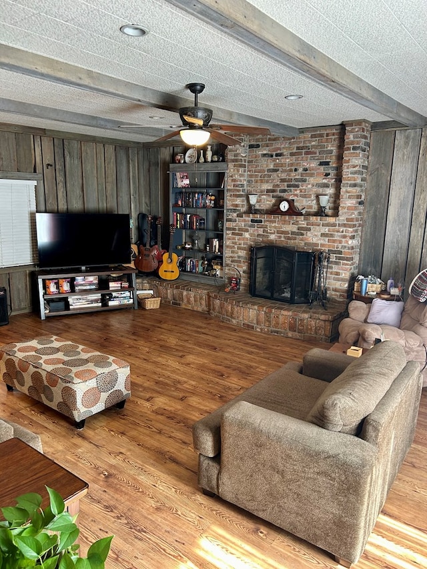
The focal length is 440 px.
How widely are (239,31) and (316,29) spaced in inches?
21.6

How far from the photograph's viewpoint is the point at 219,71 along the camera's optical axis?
9.71 ft

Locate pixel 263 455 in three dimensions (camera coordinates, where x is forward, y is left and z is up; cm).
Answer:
(216, -25, -84)

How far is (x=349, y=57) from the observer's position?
2.71 meters

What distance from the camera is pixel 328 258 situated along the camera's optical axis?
540cm

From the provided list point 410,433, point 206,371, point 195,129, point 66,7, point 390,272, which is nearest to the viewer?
point 66,7

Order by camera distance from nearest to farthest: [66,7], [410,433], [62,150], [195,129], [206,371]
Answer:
1. [66,7]
2. [410,433]
3. [195,129]
4. [206,371]
5. [62,150]

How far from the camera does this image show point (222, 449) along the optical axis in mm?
2314

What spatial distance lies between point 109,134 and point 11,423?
494 centimetres

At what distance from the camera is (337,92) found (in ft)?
10.3

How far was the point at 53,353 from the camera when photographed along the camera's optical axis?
3518 millimetres

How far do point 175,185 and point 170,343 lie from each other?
2.87m

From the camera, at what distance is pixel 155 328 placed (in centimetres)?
554

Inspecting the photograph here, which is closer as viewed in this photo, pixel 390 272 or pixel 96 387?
pixel 96 387

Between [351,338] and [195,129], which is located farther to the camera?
[351,338]

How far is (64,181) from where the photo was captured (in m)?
6.35

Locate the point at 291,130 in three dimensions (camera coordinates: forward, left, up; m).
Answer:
(5.38, -0.96, 1.88)

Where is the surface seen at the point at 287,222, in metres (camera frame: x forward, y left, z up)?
(5.68, -0.96, 0.80)

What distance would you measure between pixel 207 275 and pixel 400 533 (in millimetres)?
4740

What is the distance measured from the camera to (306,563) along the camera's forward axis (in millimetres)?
2090

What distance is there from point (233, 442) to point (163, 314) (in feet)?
13.2

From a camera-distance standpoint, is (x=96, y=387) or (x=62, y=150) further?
(x=62, y=150)

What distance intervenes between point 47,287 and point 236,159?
310 cm
